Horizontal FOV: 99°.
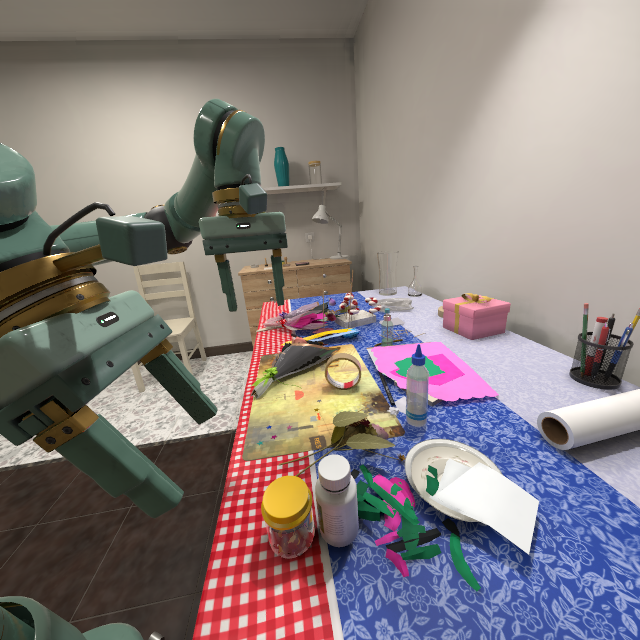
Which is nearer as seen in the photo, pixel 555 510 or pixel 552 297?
pixel 555 510

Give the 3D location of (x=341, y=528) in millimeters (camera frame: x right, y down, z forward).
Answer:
(25, 244, 319)

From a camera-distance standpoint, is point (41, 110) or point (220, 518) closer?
point (220, 518)

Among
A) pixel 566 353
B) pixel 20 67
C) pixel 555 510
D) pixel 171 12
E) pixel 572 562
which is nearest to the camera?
pixel 572 562

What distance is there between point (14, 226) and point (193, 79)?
2.698 m

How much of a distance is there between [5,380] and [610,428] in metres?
0.684

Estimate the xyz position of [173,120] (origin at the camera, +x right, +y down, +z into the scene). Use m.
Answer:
(-1.137, -1.548, 2.118)

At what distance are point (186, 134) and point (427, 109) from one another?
185.1 cm

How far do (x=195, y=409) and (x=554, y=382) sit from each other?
2.406 feet

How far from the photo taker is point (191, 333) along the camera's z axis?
2.647 metres

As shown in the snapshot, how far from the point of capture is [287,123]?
2.233 m

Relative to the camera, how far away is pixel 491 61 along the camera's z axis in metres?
0.901

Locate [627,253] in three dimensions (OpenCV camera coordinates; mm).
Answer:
(687, -149, 610)

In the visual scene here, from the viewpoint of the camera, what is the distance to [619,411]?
435mm

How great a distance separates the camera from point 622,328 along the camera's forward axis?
63.7 cm

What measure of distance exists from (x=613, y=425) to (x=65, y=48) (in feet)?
11.094

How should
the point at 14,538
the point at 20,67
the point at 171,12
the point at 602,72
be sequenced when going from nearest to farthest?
the point at 602,72 < the point at 14,538 < the point at 171,12 < the point at 20,67

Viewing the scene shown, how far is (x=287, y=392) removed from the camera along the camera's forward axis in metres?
0.656

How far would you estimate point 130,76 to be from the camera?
6.568 ft

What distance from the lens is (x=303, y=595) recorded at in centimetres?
29.1

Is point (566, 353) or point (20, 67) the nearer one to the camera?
point (566, 353)

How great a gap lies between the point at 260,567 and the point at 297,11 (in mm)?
2784

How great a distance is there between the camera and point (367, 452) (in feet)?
1.530
